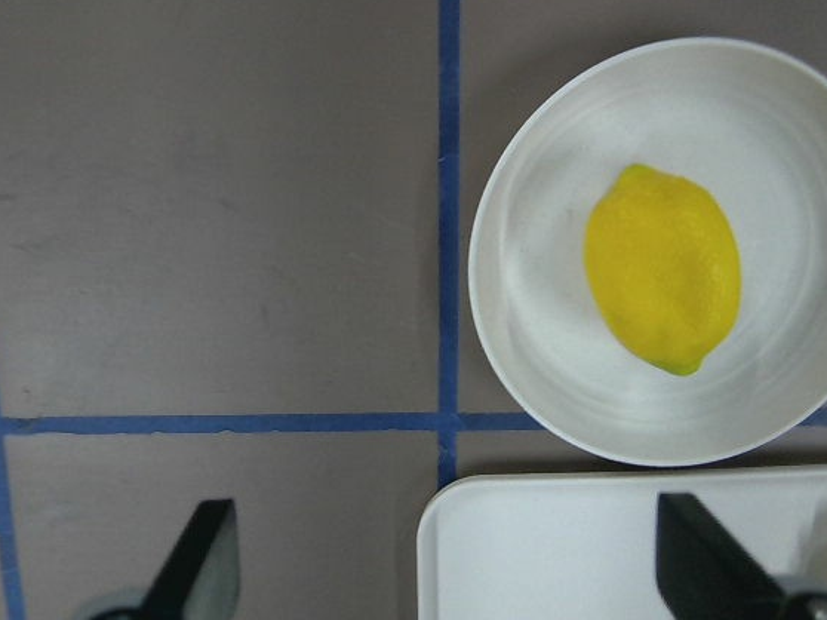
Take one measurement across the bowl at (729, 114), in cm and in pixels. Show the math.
Real size ≈ 19.8 cm
Edges: (665, 42), (665, 464)
Apparent size = 464 - 42 = 422 px
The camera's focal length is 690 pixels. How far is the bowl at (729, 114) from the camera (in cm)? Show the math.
Depth = focal length * real size / apparent size = 690 * 19.8 / 422 = 32.4 cm
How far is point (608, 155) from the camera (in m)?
0.33
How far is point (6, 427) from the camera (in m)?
0.36
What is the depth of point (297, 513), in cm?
36.7
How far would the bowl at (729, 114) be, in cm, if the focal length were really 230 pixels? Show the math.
Depth = focal length * real size / apparent size = 230 * 19.8 / 422 = 10.8 cm
